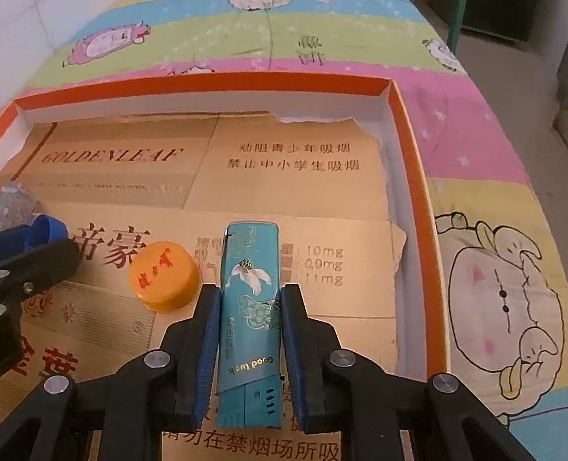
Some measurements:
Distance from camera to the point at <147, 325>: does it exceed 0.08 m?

Yes.

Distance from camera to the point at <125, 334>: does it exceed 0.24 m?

No.

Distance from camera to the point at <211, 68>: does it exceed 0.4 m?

No.

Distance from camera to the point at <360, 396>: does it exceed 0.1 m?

No.

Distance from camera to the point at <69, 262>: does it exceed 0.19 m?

No.

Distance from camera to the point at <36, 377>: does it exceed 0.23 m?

No.

